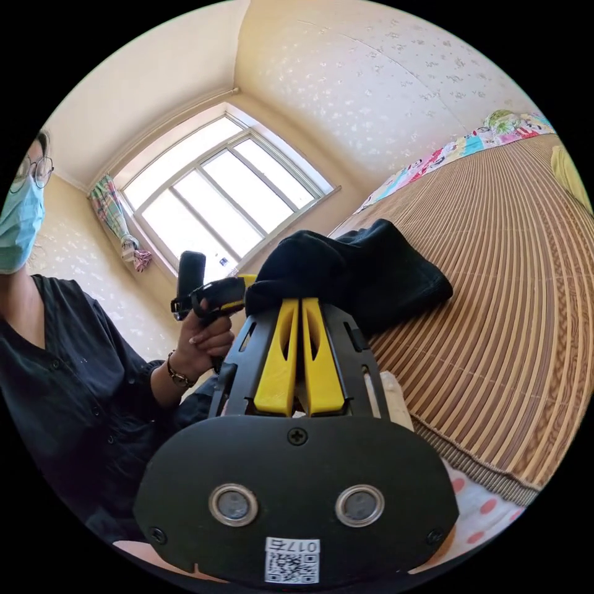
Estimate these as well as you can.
Q1. Compare the depth of the surface at 408,294 and the surface at 157,336. Which is farther? Tell me briefly.
A1. The more distant is the surface at 157,336.

Q2. Compare the depth of the surface at 379,192 and the surface at 242,180. Which is farther? Tell me briefly.
A2. The more distant is the surface at 242,180.

Q3. So how far away from us is the surface at 161,294 in this picture? Tell me briefly.
A3. Its depth is about 1.42 meters.

Q4. What's the depth of the surface at 166,203 in this frame? Tell me briefly.
A4. 1.45 meters.

Q5. I need the actual distance from the surface at 229,197 to the surface at 161,294, not the on-screen one. Tell me briefly.
A5. Approximately 1.25 meters.

